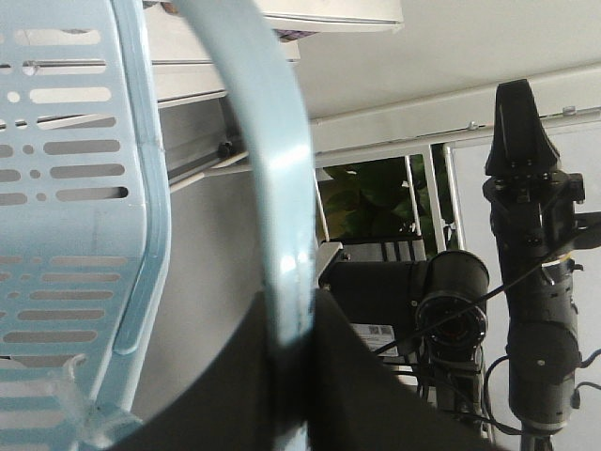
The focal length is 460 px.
What's the depth of the spot at (475, 63) in this frame? Use cm.
Answer: approx. 134.4cm
Determine the distance from the spot at (337, 255) to the spot at (535, 113). Use cm.
Answer: approx. 24.5cm
Need the camera-distance difference: the spot at (467, 60) minus the spot at (480, 209). Use cm.
Answer: approx. 23.1cm
What distance is there between the spot at (475, 63) and the spot at (500, 359)? Use cm.
Answer: approx. 110.0cm
Q: distance between the spot at (467, 60) and the spot at (480, 209)? Use cm.
Answer: approx. 49.0cm
What distance is the spot at (535, 113) from the camera at? Use cm.
Answer: approx. 37.1cm
